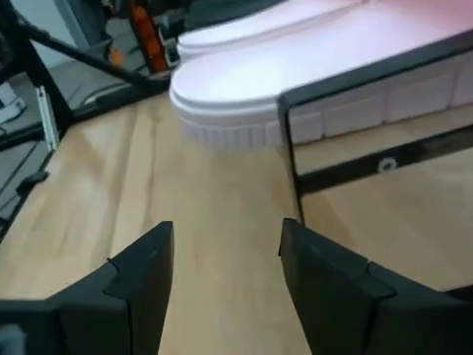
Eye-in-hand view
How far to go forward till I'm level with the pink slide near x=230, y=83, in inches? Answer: 2.4 in
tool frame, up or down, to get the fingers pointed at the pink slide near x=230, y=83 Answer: up
